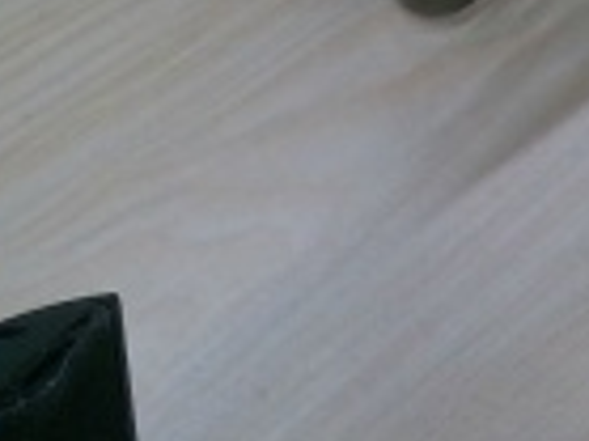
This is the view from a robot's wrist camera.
the point at (290, 320) depth: 18.8 cm.
the point at (468, 396) z-depth: 17.2 cm.
the point at (345, 133) ↔ the point at (150, 171) distance: 4.3 cm.
the point at (328, 243) distance from the point at (290, 320): 1.8 cm.
the point at (425, 91) to the point at (472, 44) dist: 1.5 cm.
the point at (150, 171) depth: 21.0 cm.
the point at (472, 44) depth: 20.3 cm.
the point at (425, 91) z distance from camera: 20.1 cm.
